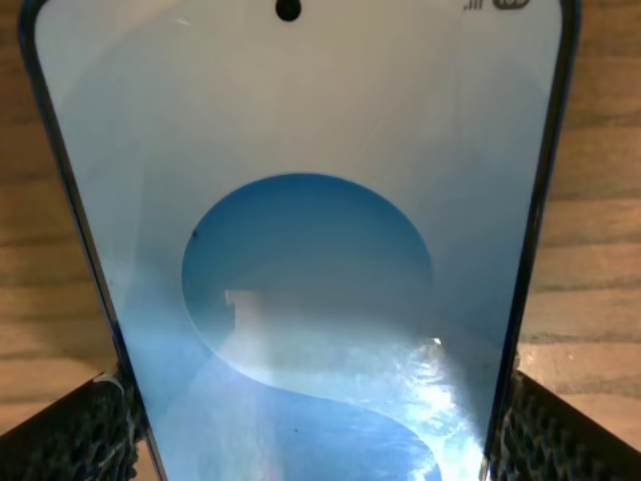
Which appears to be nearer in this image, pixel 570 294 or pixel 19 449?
pixel 19 449

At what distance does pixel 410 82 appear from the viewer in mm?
62

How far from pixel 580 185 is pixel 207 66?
0.212 ft

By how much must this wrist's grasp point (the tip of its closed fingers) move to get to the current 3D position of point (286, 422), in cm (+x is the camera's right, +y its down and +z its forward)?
(-0.7, 0.4, -0.4)

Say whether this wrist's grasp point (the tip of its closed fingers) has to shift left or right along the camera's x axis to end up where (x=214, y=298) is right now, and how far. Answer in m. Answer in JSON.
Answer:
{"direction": "left", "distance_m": 0.019}

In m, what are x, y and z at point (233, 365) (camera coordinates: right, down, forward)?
(-0.017, 0.025, 0.085)

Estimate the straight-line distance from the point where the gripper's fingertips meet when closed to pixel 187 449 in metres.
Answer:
0.031

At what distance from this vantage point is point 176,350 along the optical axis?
0.276 ft

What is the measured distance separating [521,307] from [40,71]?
0.089 meters

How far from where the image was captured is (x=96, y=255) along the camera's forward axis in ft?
0.254

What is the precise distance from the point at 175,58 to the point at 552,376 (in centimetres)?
9.7

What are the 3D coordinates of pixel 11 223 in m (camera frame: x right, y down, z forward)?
(-0.057, -0.003, 0.079)

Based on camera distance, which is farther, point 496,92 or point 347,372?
point 347,372

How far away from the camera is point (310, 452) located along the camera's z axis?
0.094 meters

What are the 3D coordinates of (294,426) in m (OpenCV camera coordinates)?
(-0.006, 0.039, 0.091)

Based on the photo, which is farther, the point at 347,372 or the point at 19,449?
the point at 347,372

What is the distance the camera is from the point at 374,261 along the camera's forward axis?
0.075 meters

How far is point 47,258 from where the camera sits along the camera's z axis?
3.24 inches

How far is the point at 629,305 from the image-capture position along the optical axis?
8.6 centimetres

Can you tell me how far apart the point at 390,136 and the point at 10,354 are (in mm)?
92

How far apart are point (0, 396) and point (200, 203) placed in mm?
73

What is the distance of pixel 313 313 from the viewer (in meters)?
0.079

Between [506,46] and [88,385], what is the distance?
0.296 ft

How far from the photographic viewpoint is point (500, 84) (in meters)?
0.063
